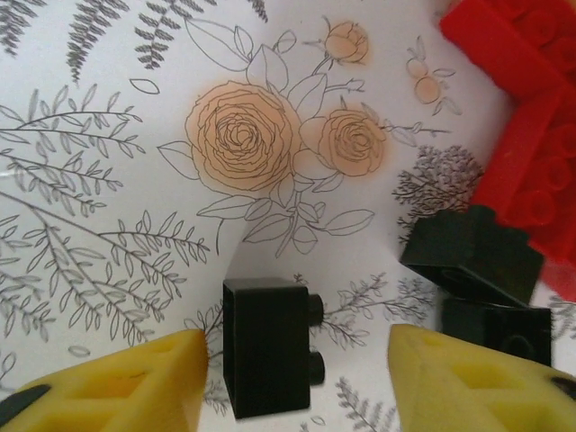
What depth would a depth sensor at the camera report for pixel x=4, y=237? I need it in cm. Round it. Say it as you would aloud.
ten centimetres
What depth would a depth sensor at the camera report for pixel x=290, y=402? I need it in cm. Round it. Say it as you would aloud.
nine centimetres
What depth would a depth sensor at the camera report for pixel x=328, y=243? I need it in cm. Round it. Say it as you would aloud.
thirteen centimetres
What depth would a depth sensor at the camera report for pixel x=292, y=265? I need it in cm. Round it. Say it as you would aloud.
twelve centimetres
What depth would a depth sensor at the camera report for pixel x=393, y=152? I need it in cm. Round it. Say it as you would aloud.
fourteen centimetres
